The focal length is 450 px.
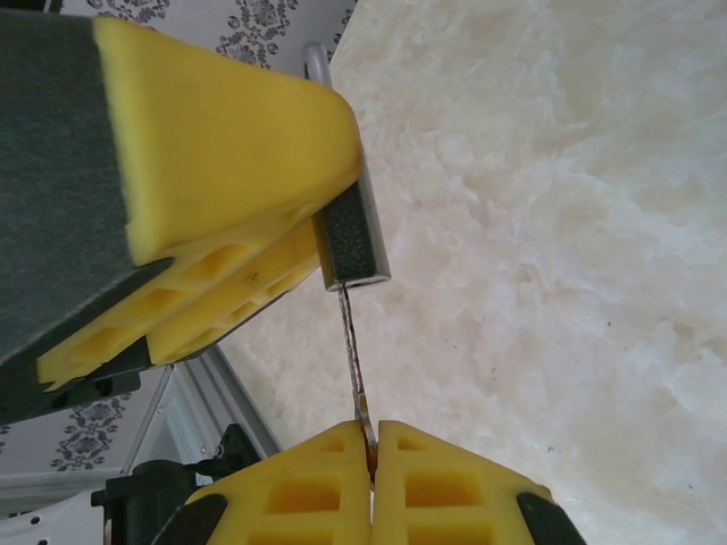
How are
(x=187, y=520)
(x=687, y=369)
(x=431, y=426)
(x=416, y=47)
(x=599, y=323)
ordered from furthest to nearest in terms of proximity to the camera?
(x=416, y=47), (x=431, y=426), (x=599, y=323), (x=687, y=369), (x=187, y=520)

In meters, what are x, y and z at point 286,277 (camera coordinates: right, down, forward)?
(-0.020, 0.000, 0.114)

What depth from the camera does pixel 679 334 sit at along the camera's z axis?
23.5 cm

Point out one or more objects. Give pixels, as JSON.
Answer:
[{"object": "key", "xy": [351, 345]}]

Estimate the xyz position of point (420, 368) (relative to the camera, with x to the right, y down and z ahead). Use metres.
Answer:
(0.044, 0.071, 0.348)

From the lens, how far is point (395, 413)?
355 mm

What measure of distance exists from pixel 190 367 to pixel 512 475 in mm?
621

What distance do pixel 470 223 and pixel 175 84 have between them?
1.000ft

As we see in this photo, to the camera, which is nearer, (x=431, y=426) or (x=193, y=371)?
(x=431, y=426)

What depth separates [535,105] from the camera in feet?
1.076

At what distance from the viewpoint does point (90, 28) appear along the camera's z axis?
59mm

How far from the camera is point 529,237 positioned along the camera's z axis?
1.012 ft

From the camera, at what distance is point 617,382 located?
0.251 metres

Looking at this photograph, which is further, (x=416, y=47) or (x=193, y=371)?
(x=193, y=371)

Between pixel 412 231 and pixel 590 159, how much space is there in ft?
0.484

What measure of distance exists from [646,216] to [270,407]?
380mm

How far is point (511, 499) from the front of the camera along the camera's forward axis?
6.2 centimetres

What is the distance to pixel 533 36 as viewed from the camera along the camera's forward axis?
342 millimetres
